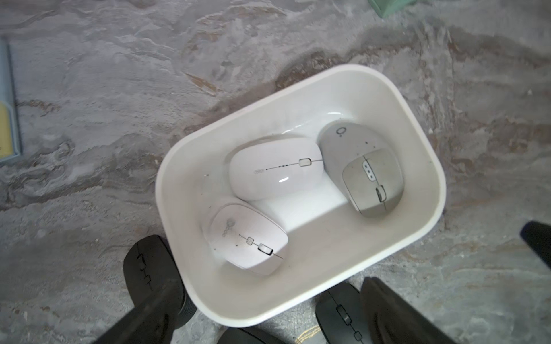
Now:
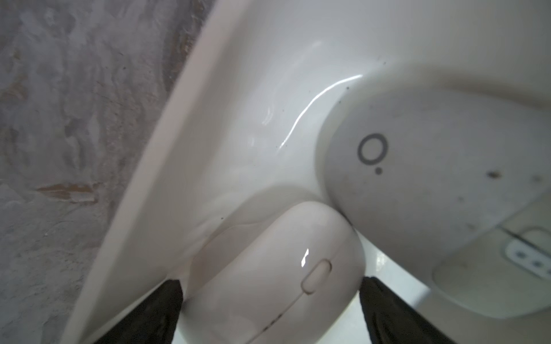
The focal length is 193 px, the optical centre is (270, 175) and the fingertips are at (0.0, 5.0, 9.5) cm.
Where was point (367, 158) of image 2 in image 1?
[338, 132]
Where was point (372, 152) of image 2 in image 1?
[340, 131]
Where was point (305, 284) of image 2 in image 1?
[300, 161]
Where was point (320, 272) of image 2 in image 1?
[306, 161]
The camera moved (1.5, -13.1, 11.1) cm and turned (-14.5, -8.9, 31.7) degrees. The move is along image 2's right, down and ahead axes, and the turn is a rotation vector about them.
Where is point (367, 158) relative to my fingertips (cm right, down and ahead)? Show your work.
Same point in image 1: (338, 132)
Lens distortion: small
Corrected for the turn = (338, 132) rotated by (14.5, 8.9, -31.7) degrees = (328, 28)
Parallax in y = 28 - 158 = -130 px
Pixels from centre = 28 - 175 = -147 px
Depth = (focal length · move down - pixels from centre · move ahead) / parallax = (193 · (-13.1) - (-147) · 11.1) / (-130) = (-2528.3 - (-1631.7)) / (-130) = -896.6 / (-130) = 6.9 cm
Right of the camera = (x - centre x) · depth / focal length = (367 - 270) · 6.9 / 193 = 3.5 cm
Down from the camera = (y - centre y) · depth / focal length = (158 - 175) · 6.9 / 193 = -0.6 cm
From the fingertips = (right, down, depth) - fingertips = (3.5, -0.6, 6.9) - (0.0, 5.0, 9.5) = (3.5, -5.6, -2.6) cm
Between the fingers? no
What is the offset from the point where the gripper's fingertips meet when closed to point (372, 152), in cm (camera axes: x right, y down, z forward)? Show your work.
Same point in image 1: (340, 131)
Lens distortion: small
Corrected for the turn = (340, 131) rotated by (14.5, 8.9, -31.7) degrees = (330, 26)
Parallax in y = 26 - 152 = -126 px
Pixels from centre = 26 - 175 = -149 px
Depth = (focal length · move down - pixels from centre · move ahead) / parallax = (193 · (-13.1) - (-149) · 11.1) / (-126) = (-2528.3 - (-1653.9)) / (-126) = -874.4 / (-126) = 6.9 cm
Right of the camera = (x - centre x) · depth / focal length = (372 - 270) · 6.9 / 193 = 3.6 cm
Down from the camera = (y - centre y) · depth / focal length = (152 - 175) · 6.9 / 193 = -0.8 cm
From the fingertips = (right, down, depth) - fingertips = (3.6, -0.8, 6.9) - (0.0, 5.0, 9.5) = (3.6, -5.8, -2.6) cm
Between the fingers? no
